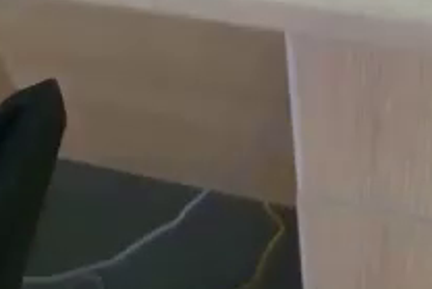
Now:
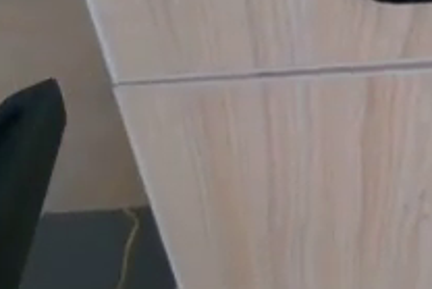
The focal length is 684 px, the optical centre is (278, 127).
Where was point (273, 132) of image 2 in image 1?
out of view
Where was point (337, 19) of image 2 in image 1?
out of view
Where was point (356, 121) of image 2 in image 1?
out of view
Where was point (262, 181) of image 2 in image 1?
out of view
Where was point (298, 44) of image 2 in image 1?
out of view
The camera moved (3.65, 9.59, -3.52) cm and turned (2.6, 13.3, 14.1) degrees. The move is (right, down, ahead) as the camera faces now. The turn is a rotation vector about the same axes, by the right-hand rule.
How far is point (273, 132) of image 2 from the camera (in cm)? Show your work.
In image 1: out of view, so can't triangulate
Depth by eye: about 51.0 cm
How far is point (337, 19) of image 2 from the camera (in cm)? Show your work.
In image 1: out of view, so can't triangulate
Depth by eye: about 42.1 cm
